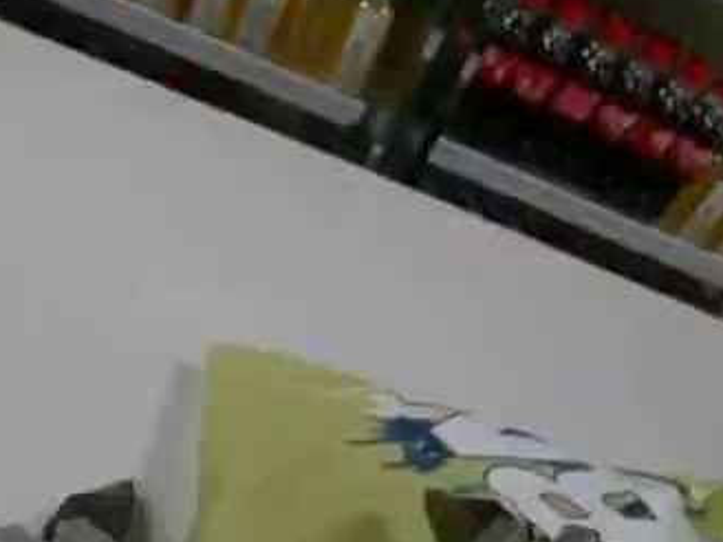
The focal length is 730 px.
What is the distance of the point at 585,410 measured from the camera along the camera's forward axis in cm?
43.4

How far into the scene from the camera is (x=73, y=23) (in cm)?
118.4

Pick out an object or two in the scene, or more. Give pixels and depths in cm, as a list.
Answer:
- T-shirt (303, 463): 25.5 cm

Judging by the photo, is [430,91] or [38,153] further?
[430,91]

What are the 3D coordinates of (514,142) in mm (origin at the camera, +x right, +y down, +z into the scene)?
(226, -195, 1186)

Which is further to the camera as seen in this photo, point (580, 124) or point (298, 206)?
point (580, 124)

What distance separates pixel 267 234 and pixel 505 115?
81.4 cm

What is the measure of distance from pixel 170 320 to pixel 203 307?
2.4 centimetres

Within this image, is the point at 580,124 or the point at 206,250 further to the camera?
the point at 580,124

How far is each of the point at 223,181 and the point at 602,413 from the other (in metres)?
0.264

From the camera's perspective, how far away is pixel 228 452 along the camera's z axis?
24.7 centimetres

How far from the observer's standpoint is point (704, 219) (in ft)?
4.184

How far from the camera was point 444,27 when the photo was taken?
0.978 meters

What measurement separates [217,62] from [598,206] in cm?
62.4

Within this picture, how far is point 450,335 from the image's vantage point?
0.429 m

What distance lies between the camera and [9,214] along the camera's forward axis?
0.313 m

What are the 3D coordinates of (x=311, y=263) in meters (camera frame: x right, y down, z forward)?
(-0.030, -0.004, 0.419)

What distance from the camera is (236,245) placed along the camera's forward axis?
1.288ft
